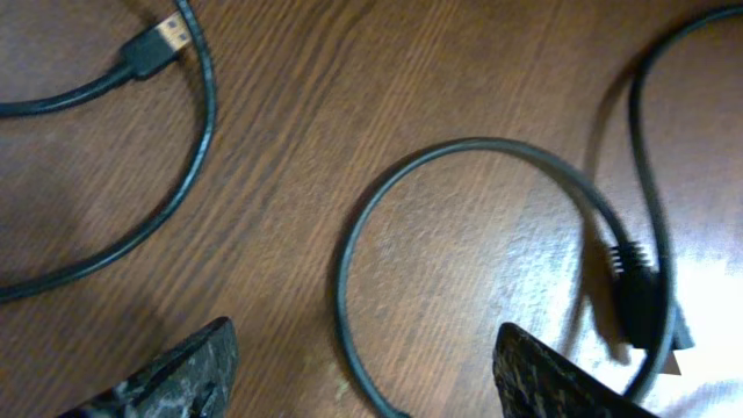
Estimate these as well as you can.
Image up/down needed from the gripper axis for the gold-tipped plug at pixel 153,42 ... Up.
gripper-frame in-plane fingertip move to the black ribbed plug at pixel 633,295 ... Right by 4.3 inches and down by 1.0 inches.
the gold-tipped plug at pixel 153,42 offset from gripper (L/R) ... Left by 3.7 inches.
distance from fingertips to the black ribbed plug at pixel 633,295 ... 4.9 inches.
